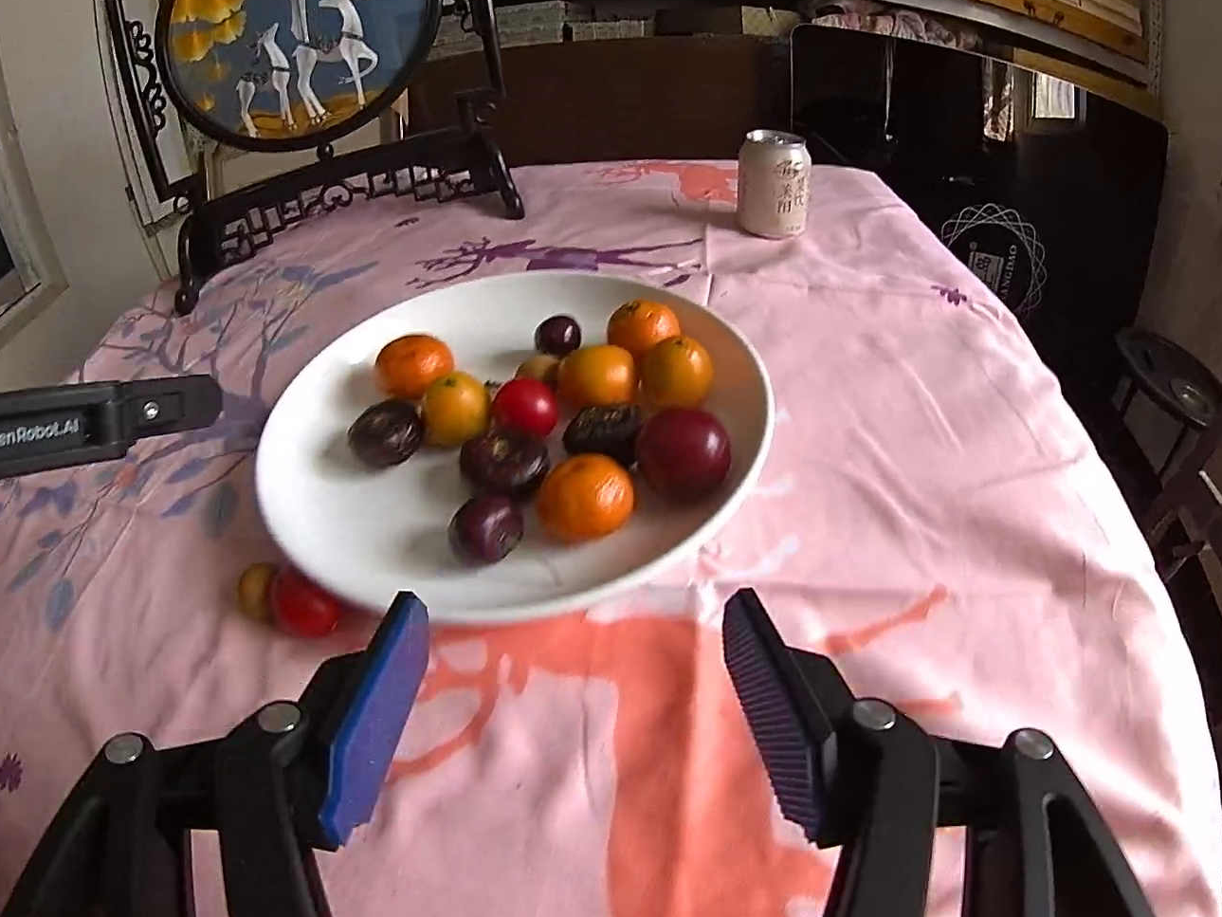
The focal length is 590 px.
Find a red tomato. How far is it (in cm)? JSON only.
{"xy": [521, 405], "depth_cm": 27.5}
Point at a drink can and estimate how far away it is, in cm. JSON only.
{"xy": [775, 161], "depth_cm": 42.7}
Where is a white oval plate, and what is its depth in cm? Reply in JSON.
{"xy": [363, 534], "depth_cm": 25.3}
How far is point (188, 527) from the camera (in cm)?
27.4
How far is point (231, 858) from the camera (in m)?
0.046
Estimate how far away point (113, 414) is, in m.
0.125
